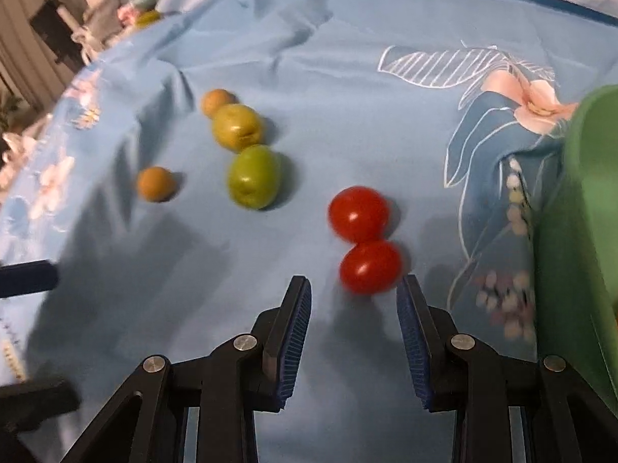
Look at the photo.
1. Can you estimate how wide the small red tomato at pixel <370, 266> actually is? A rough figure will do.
About 3cm, judging by the image.
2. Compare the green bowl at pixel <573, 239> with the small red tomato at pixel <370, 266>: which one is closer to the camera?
The green bowl is nearer.
